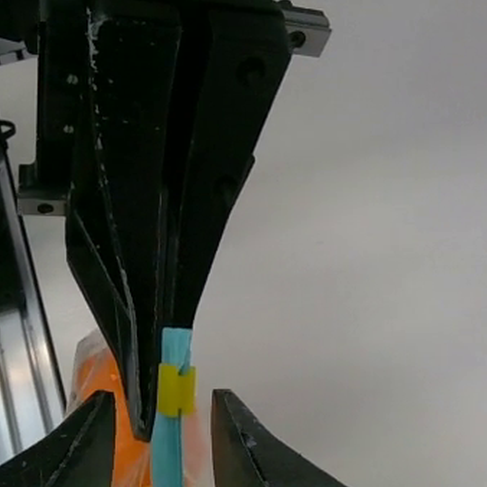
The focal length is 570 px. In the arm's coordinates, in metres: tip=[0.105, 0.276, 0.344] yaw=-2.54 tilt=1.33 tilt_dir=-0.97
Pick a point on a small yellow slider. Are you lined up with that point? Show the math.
Small yellow slider: pixel (175, 392)
Spot straight below the gripper: (163, 425)
Gap right in the image ≈ 0.003 m
Gap up in the image ≈ 0.009 m
Image right, in the arm's axes = (cos(yaw), sin(yaw)) = (cos(-2.54), sin(-2.54)) = (-0.824, -0.566)
Image up, in the arm's axes = (-sin(yaw), cos(yaw)) = (0.566, -0.824)
Move = gap right × image right + gap up × image up = 0.003 × (-0.824, -0.566) + 0.009 × (0.566, -0.824) = (0.003, -0.009) m
New position = tip + move = (0.105, 0.276) + (0.003, -0.009) = (0.108, 0.267) m
Distance to move = √(0.003² + (-0.009)²) = 0.009 m
Lined up (within 0.02 m)? 0.009 < 0.02, so yes
